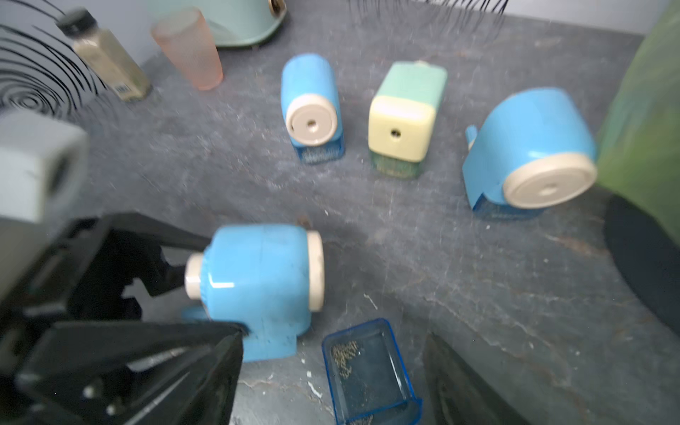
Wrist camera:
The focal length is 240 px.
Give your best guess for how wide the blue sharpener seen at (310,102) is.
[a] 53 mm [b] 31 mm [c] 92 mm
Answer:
a
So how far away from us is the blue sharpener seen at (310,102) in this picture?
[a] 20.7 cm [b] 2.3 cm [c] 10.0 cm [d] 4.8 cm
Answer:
a
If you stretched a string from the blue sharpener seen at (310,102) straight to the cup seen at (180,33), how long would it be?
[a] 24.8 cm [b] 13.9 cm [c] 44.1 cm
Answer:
a
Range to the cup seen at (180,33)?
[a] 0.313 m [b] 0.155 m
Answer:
a
